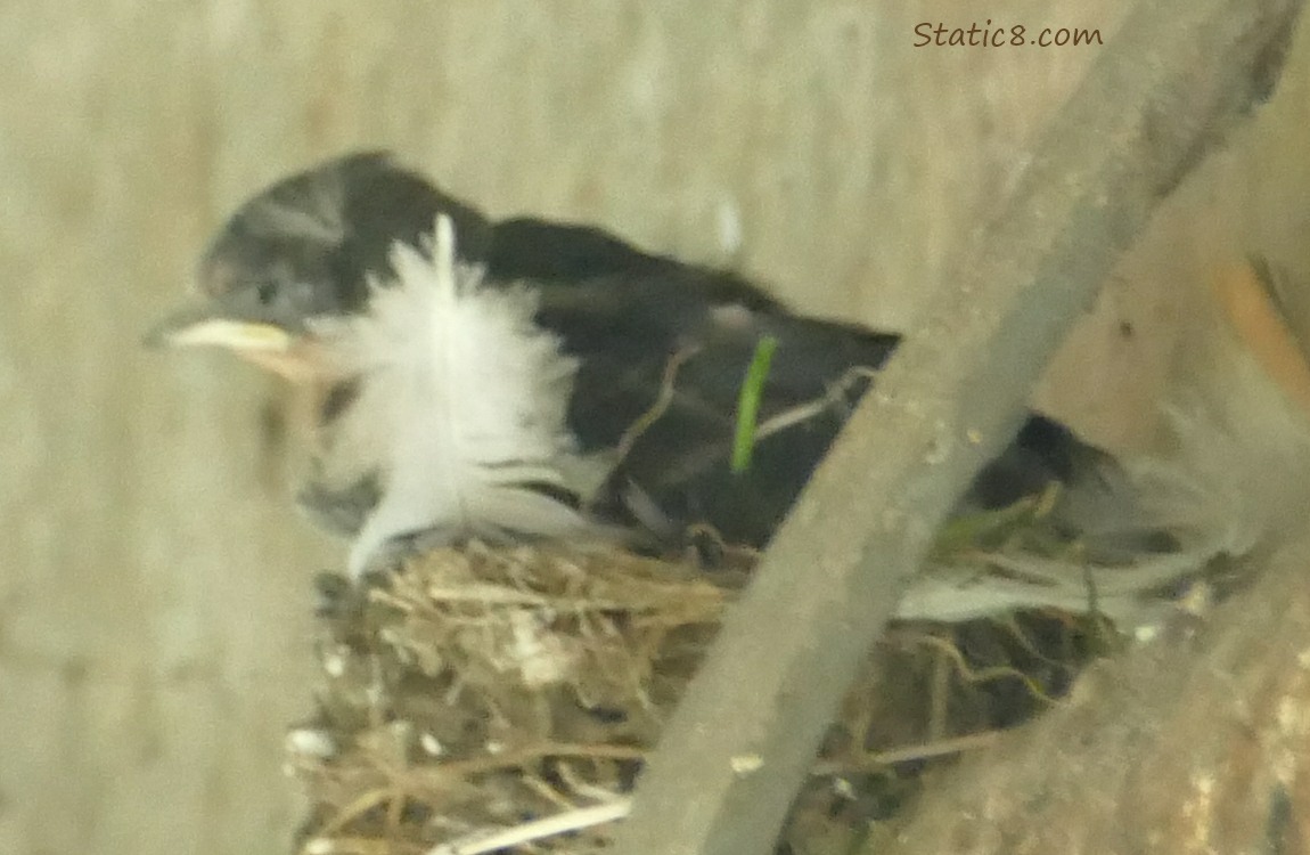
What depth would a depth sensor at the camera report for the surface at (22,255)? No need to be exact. About 33 centimetres
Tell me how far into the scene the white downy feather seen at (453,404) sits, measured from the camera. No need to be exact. About 26 centimetres
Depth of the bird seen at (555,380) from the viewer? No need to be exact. About 26 centimetres
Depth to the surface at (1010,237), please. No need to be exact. About 21 centimetres
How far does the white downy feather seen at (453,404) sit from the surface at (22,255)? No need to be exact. About 11 centimetres
